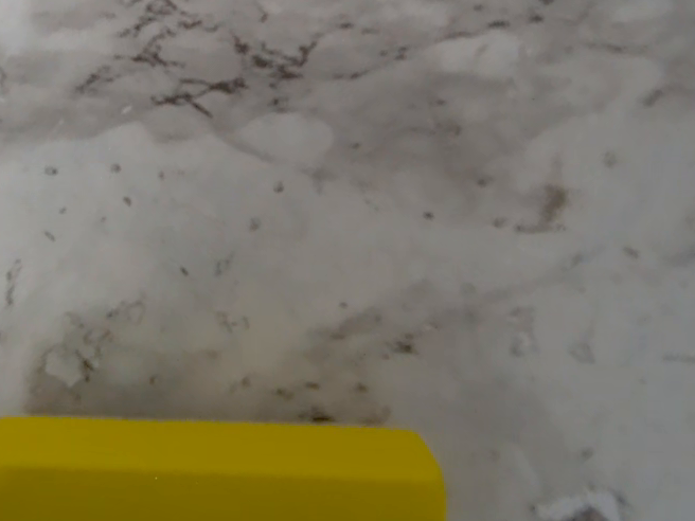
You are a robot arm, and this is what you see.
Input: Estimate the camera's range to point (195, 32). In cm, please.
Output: 10.5cm
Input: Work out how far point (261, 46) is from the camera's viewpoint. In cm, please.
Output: 10.6cm
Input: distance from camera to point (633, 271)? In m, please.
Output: 0.113m
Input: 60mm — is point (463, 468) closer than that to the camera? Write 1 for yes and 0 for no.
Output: 0
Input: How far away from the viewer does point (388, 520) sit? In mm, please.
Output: 92mm
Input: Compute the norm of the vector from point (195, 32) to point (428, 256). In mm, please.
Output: 47mm
